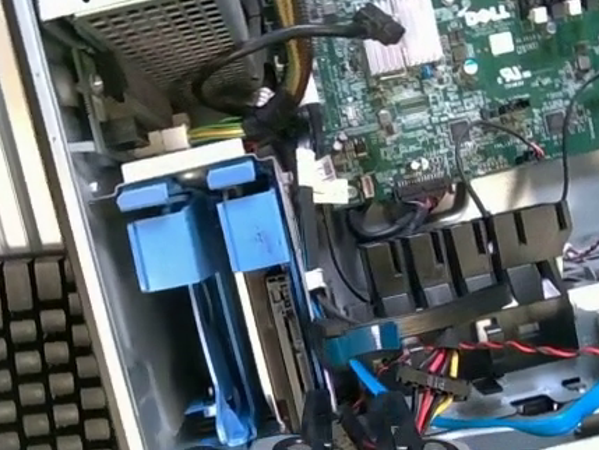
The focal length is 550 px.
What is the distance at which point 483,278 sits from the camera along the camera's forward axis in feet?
0.853

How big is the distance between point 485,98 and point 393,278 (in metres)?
0.144

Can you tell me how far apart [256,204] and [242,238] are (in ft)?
0.043

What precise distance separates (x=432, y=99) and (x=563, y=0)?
92 mm

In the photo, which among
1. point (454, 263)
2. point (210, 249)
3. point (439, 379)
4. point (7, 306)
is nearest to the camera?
point (439, 379)

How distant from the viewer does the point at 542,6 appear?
319mm

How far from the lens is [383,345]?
0.163 metres

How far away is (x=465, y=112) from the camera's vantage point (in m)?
0.337

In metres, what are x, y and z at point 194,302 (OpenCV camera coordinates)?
(-0.043, 0.032, 0.226)

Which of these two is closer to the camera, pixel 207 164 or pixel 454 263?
pixel 207 164

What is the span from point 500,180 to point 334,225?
0.360 ft

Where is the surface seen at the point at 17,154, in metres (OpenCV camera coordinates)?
(-0.184, -0.046, 0.363)

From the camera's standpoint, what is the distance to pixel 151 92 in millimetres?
274

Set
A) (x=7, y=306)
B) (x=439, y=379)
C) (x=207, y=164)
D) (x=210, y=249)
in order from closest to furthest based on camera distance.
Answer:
(x=439, y=379), (x=207, y=164), (x=210, y=249), (x=7, y=306)

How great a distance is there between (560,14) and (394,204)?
0.145 meters

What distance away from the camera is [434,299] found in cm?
25.9

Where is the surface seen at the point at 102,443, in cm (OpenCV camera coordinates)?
(-12.0, 13.4, 33.0)

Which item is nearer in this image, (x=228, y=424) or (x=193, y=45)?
(x=228, y=424)

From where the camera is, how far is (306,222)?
0.886ft

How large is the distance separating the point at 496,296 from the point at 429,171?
15.7cm

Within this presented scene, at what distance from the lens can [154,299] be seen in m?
0.245

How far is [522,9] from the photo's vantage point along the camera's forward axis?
1.087 feet
